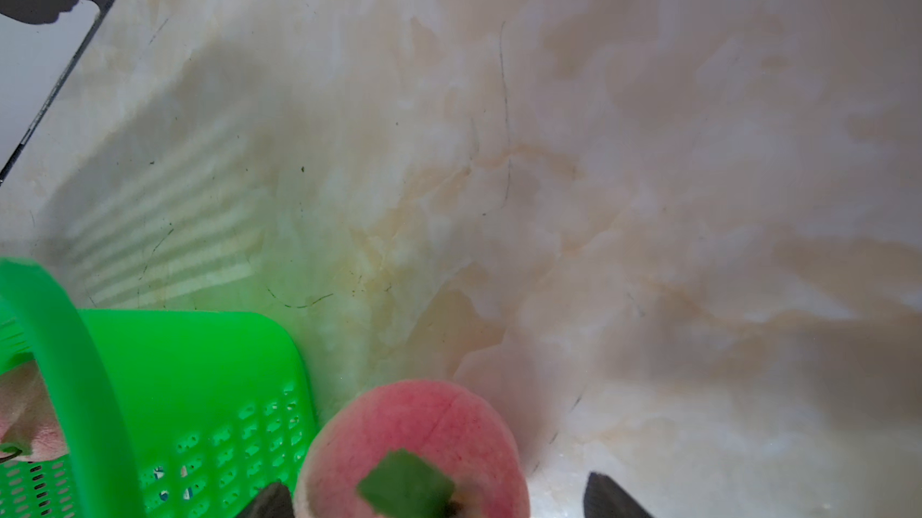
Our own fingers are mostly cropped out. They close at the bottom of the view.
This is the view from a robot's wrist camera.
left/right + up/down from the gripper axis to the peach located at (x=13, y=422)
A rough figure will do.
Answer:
Left 0.30 m / down 0.11 m.
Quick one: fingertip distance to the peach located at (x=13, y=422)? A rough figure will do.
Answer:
Approx. 0.35 m.
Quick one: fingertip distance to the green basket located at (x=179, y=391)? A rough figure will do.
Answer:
Approx. 0.10 m.
